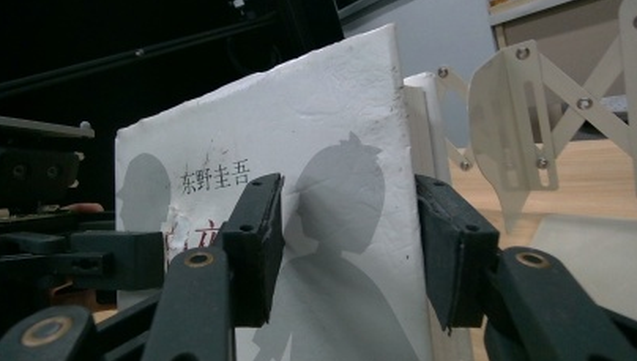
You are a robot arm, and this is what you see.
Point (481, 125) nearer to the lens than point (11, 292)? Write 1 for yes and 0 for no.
0

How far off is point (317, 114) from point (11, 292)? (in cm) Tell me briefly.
About 15.4 centimetres apart.

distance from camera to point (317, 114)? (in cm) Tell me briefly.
Roughly 9.7 centimetres from the viewpoint.

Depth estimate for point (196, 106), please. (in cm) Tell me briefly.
That's 14.0 centimetres.

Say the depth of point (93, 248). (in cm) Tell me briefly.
13.8 centimetres or so.

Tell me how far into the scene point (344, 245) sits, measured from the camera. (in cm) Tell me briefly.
It's about 9.4 centimetres away.

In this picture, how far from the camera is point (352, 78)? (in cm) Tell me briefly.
It's about 9.2 centimetres away.

